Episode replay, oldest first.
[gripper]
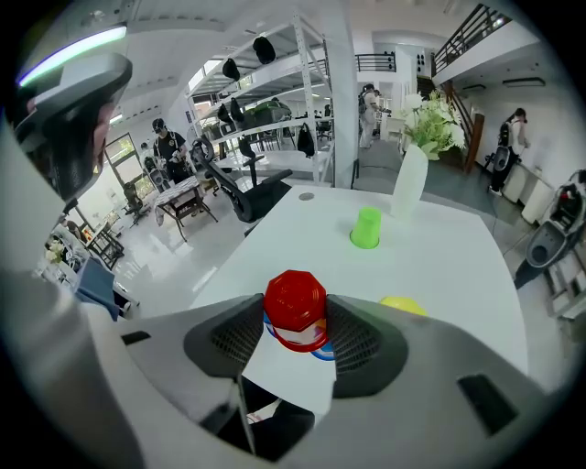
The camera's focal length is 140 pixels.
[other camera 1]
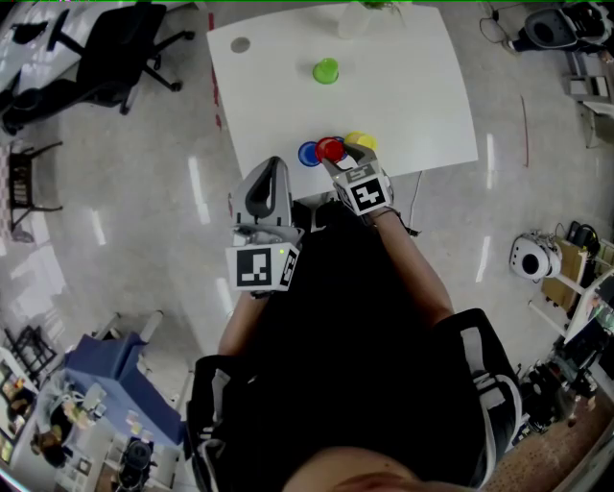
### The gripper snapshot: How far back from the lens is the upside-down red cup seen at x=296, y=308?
104 millimeters

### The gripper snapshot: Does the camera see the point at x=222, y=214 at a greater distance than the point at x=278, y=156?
Yes

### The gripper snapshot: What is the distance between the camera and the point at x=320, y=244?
329 millimeters

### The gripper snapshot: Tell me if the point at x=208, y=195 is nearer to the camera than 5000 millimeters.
Yes

